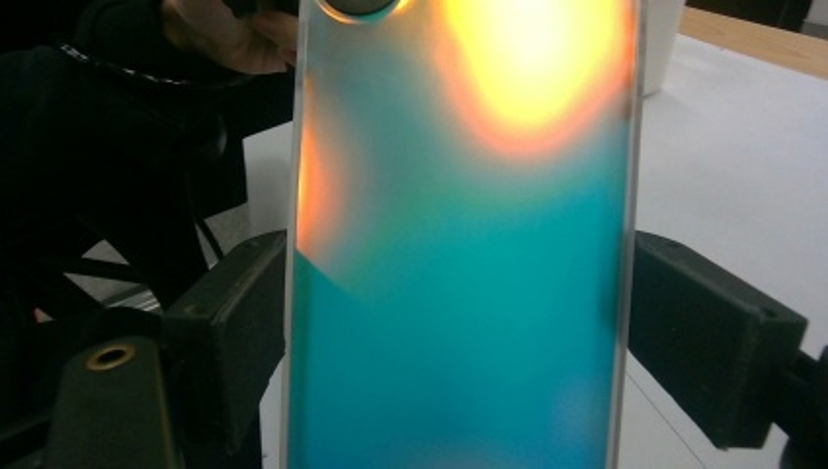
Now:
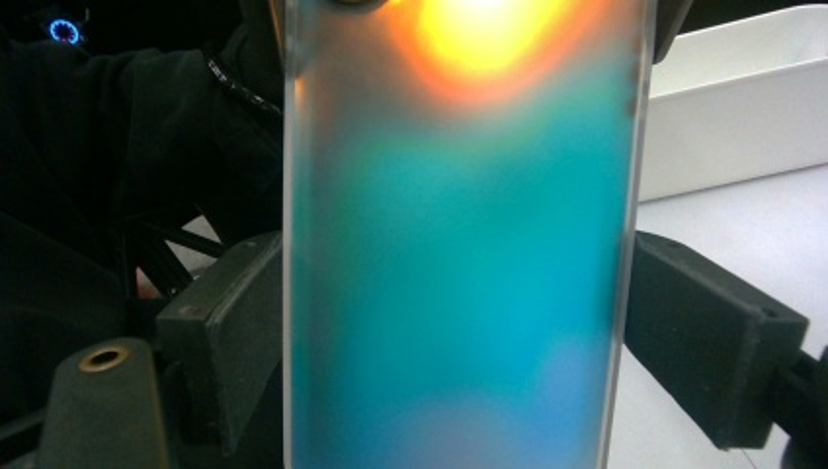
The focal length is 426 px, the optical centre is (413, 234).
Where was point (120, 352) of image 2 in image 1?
on the gripper
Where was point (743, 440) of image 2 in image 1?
on the gripper
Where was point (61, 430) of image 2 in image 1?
on the gripper
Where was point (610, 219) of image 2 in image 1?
moved
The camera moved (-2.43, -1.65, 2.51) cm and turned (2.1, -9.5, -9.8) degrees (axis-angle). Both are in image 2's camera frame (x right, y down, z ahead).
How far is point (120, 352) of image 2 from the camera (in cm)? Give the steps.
Same point in image 1: it moves with the camera, so can't triangulate
Depth ≈ 6.1 cm
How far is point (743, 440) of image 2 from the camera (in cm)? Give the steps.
Same point in image 1: it moves with the camera, so can't triangulate
Depth ≈ 6.7 cm
